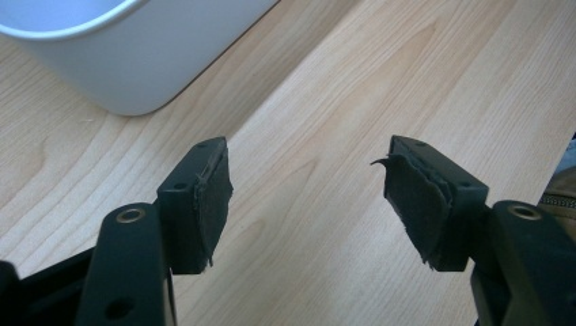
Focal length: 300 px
Tell me how far into the scene pixel (310, 18) sits, measured from the camera.
215mm
Distance of pixel (315, 294) relative to pixel (310, 18)?
186mm
For this image, determine the depth of pixel (93, 265).
57mm
What's the length of the vector from pixel (137, 18) to pixel (189, 253)?
98mm
i need the depth for pixel (137, 18)
118mm
Out of pixel (189, 253) and pixel (38, 127), which is closer in?
pixel (189, 253)
I'd like the distance from the camera to pixel (420, 148).
96mm
